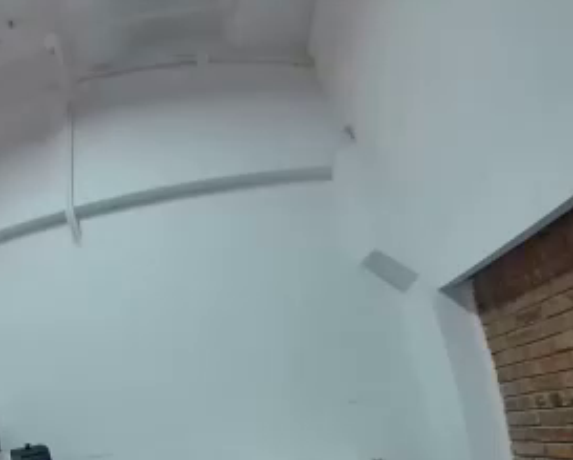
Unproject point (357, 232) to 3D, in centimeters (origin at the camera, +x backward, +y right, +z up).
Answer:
(-140.8, 30.2, -0.3)

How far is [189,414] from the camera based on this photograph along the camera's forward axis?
93.2cm

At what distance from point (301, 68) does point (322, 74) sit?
0.154 m

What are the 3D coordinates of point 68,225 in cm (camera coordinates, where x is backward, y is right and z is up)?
(-126.6, -96.2, 8.1)

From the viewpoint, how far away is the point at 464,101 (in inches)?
41.60

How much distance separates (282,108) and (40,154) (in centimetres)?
125.0

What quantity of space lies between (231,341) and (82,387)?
1.975 feet

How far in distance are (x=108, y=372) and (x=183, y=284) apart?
0.455 metres

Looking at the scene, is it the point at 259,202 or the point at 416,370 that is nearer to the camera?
the point at 416,370

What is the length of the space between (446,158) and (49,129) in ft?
6.004

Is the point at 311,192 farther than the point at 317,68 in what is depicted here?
No

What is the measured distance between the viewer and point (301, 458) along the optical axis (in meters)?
0.919

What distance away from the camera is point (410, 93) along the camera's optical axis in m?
1.295

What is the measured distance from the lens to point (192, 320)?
44.39 inches

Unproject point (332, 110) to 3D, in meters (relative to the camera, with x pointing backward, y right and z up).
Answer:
(-1.831, 0.254, 0.652)

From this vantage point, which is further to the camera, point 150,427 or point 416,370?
point 416,370

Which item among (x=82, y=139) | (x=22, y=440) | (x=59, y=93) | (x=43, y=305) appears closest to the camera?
(x=22, y=440)

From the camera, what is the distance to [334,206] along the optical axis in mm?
1546

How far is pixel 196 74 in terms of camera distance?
1839mm

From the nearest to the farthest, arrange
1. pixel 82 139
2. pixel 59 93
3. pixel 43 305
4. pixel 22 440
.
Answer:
pixel 22 440, pixel 43 305, pixel 82 139, pixel 59 93

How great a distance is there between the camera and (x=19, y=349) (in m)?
0.928

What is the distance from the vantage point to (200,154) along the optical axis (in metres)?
1.506

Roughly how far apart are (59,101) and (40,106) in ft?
0.399
